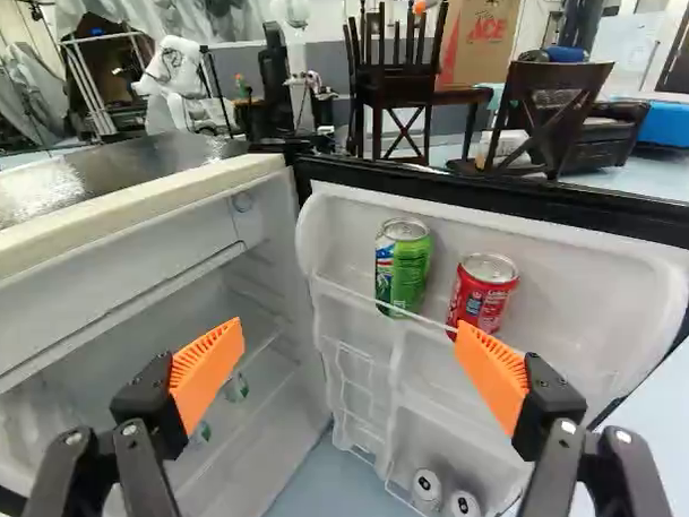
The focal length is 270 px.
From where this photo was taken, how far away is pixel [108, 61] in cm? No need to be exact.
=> 374 centimetres.
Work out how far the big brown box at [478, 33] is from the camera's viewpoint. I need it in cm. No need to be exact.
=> 194 centimetres.
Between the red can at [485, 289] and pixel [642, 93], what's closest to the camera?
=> The red can at [485, 289].
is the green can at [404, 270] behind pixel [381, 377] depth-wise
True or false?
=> False.
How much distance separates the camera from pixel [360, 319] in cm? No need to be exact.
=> 43 centimetres.
